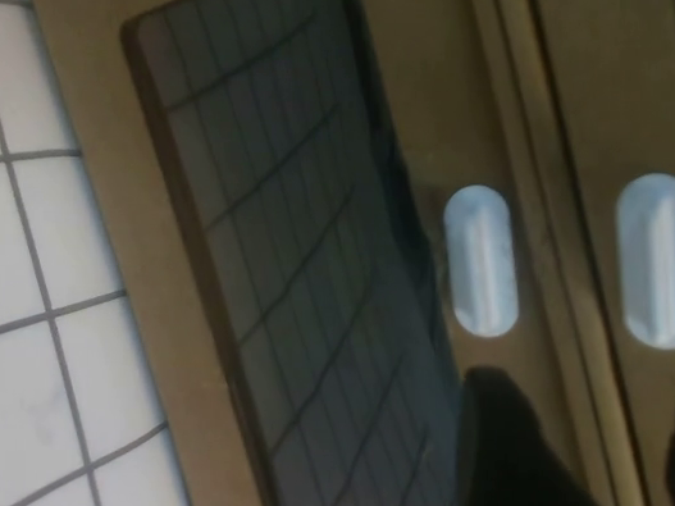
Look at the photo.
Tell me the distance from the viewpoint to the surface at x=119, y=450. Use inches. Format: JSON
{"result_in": 10.1}
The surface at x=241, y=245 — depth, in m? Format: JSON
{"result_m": 0.230}
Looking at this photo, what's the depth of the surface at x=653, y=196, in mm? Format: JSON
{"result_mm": 174}
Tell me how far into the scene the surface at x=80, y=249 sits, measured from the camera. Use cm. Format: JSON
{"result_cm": 25.7}
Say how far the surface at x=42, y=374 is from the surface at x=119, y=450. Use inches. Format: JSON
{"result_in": 1.5}
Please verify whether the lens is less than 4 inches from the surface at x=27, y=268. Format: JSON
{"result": false}
